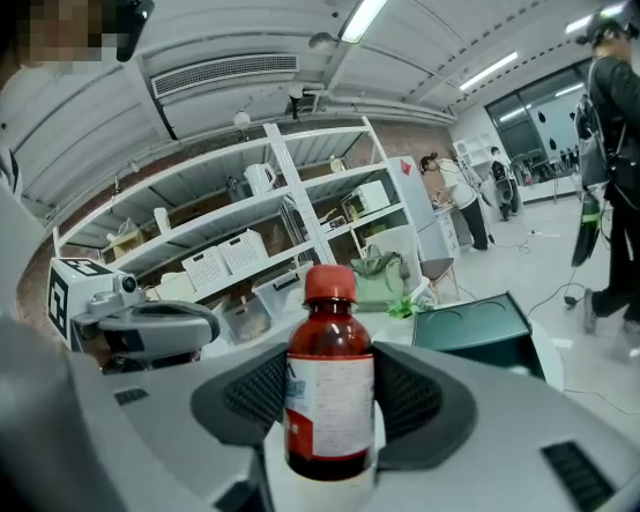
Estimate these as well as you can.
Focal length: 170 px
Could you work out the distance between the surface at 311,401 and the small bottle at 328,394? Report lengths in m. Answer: Around 0.01 meters
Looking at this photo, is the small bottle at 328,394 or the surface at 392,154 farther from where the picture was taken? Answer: The surface at 392,154
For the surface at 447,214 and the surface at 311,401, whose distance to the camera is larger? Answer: The surface at 447,214
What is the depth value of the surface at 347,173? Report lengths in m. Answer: Around 1.35 meters
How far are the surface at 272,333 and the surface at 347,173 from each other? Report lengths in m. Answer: Around 1.34 meters
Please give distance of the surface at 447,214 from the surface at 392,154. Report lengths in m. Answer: Around 1.26 meters
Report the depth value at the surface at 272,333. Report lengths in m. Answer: Around 1.09 meters
